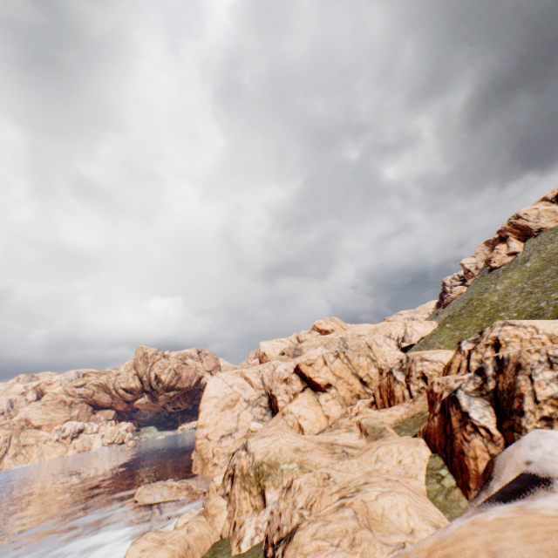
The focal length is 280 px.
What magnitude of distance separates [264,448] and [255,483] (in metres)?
2.98

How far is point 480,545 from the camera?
284 cm

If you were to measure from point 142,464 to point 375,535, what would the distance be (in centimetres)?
8607

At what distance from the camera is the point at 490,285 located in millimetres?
74250

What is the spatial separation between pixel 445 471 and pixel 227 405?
60145 millimetres

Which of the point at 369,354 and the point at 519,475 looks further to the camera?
the point at 369,354

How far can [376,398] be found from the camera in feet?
160

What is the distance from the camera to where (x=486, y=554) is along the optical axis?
2688 millimetres

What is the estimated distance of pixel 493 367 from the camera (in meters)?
17.3

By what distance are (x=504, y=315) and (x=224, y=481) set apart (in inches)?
2534

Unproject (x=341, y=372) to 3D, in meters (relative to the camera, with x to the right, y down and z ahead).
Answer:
(14.01, 21.07, 62.72)

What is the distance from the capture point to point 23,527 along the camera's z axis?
42125mm

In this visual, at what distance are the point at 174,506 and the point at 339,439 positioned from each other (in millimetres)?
28130

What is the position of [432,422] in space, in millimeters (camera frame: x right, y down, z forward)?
(10928, 10185, 19812)

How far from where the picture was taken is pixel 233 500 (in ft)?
82.3

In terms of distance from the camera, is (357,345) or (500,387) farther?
(357,345)

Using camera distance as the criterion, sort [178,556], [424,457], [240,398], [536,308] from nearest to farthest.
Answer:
[424,457]
[178,556]
[536,308]
[240,398]

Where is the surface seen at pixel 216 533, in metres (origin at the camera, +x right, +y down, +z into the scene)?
(-5.49, 22.37, 24.56)

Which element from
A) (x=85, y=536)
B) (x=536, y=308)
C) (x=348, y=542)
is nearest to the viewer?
(x=348, y=542)

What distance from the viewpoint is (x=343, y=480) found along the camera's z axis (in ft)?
55.1

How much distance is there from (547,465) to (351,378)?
205 feet

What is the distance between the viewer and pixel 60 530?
38.6 metres

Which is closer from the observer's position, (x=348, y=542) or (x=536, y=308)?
(x=348, y=542)
